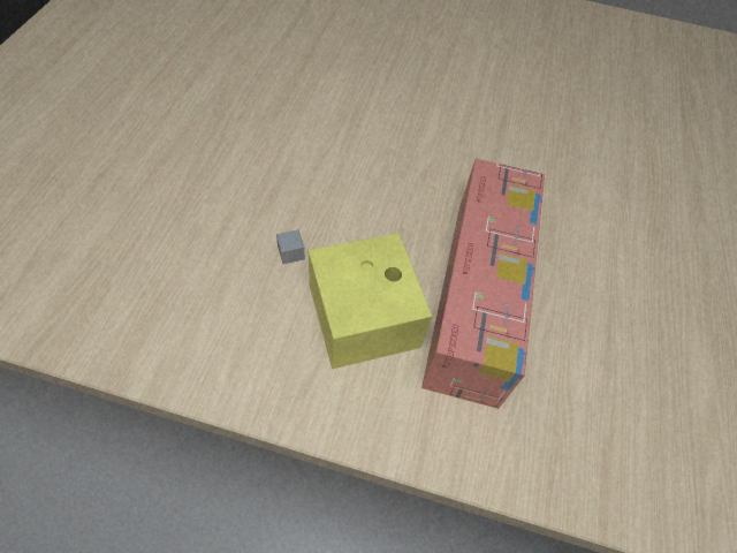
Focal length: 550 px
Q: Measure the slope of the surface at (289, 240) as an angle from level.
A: 0 degrees
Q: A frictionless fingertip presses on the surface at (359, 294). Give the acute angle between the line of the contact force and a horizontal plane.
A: 90 degrees
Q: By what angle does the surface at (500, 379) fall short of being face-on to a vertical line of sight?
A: 90 degrees
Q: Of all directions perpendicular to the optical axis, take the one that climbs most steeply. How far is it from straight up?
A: 57 degrees
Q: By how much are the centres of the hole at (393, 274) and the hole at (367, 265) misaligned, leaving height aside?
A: 0.03 meters
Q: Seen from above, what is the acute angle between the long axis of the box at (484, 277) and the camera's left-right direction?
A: 76 degrees
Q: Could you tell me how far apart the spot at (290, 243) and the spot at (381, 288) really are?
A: 0.13 meters
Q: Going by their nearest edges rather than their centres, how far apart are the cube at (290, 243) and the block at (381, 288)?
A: 0.03 meters
